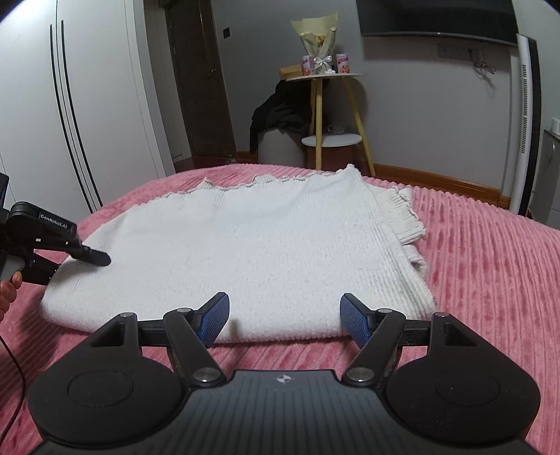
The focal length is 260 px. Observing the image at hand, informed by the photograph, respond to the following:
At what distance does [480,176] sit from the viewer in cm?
122.7

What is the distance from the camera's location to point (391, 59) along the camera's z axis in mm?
1223

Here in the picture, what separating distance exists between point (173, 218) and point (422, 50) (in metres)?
1.60

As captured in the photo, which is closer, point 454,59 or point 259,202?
point 259,202

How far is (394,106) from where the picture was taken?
1.39 meters

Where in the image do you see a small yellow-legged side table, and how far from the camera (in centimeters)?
[319,111], 133.1 centimeters

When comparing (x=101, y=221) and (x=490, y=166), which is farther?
(x=490, y=166)

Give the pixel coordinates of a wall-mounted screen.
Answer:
(437, 17)

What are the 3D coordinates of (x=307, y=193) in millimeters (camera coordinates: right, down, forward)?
(31, -56, 330)

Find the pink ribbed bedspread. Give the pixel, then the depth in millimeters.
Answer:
[490,265], 185 millimeters

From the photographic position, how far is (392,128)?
4.843 feet

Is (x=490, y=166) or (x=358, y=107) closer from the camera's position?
(x=490, y=166)

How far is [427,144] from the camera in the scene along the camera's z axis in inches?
54.04

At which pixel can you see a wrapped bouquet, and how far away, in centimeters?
(318, 38), 116.2 centimeters

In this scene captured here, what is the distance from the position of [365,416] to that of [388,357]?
0.080 feet

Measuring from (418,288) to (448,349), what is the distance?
0.351ft

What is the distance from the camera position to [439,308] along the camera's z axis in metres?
0.17

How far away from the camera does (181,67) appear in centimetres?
242.0

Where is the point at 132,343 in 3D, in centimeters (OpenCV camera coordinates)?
(-4.5, 3.2, 6.4)

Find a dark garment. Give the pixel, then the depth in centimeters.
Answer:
(280, 112), 156.1 centimeters

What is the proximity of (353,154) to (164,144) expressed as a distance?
4.030 feet

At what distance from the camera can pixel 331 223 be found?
10.40 inches
